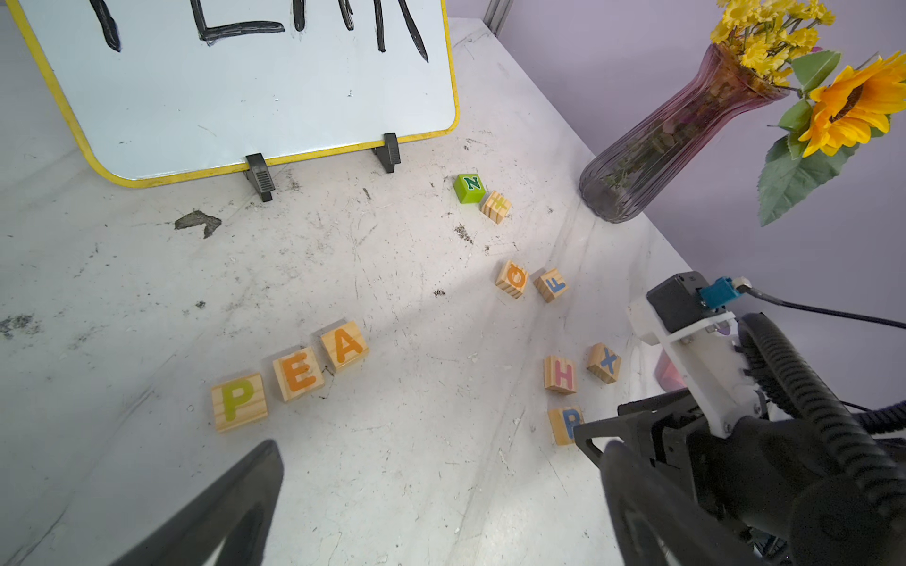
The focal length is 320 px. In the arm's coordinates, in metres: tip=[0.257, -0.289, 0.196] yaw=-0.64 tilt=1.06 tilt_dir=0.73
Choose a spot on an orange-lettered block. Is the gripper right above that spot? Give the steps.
Orange-lettered block: at (344, 340)
Where the gripper would land: (364, 479)
Offset right in the image ≈ -0.031 m
Offset up in the image ≈ 0.090 m
Image right, in the arm's axes = (cos(yaw), sin(yaw)) = (cos(-0.64), sin(-0.64)) = (0.802, -0.597)
Image up, in the arm's axes = (-sin(yaw), cos(yaw)) = (0.597, 0.802)
Move = offset right × image right + offset up × image up = -0.031 × (0.802, -0.597) + 0.090 × (0.597, 0.802) = (0.029, 0.091) m
New position = tip + move = (0.257, -0.289) + (0.029, 0.091) = (0.286, -0.198) m
Distance to move = √(0.029² + 0.091²) = 0.096 m
Lined up (within 0.02 m)? 0.096 ≥ 0.02, so no
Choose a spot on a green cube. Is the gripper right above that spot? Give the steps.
Green cube: at (470, 189)
Where the gripper would land: (364, 479)
Offset right in the image ≈ 0.084 m
Offset up in the image ≈ 0.284 m
Image right, in the arm's axes = (cos(yaw), sin(yaw)) = (cos(-0.64), sin(-0.64)) = (0.802, -0.597)
Image up, in the arm's axes = (-sin(yaw), cos(yaw)) = (0.597, 0.802)
Move = offset right × image right + offset up × image up = 0.084 × (0.802, -0.597) + 0.284 × (0.597, 0.802) = (0.237, 0.178) m
New position = tip + move = (0.257, -0.289) + (0.237, 0.178) = (0.494, -0.111) m
Distance to move = √(0.237² + 0.178²) = 0.296 m
Lined up (within 0.02 m)? 0.296 ≥ 0.02, so no
